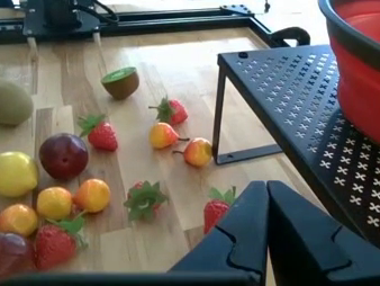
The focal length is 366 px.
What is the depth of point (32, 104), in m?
0.46
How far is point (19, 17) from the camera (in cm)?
69.8
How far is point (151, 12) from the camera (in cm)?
76.5
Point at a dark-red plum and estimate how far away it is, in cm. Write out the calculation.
Location: (63, 154)
Endpoints: (53, 136), (74, 177)
Apparent size = sqrt((74 - 53)^2 + (177 - 136)^2) = 46 px
True size ≈ 4.7 cm
Depth = focal length * true size / apparent size = 366 * 4.7 / 46 = 37.4 cm
